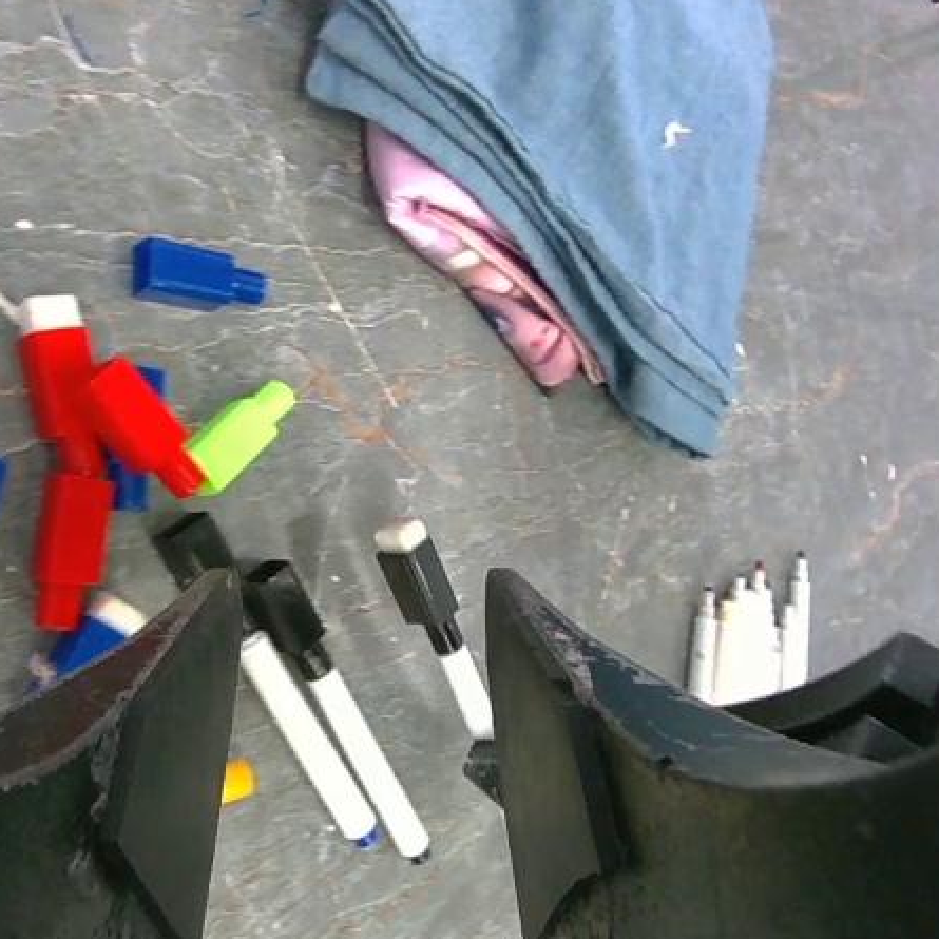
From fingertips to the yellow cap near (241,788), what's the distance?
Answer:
I'd put it at 8.3 cm.
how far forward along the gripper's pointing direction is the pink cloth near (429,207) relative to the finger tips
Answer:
Still 14.4 cm.
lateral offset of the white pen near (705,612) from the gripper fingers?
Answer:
Just about 14.9 cm right.
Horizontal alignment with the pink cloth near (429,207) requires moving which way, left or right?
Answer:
The answer is right.
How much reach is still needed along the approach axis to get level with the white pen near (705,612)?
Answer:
10.4 cm from the fingertips.
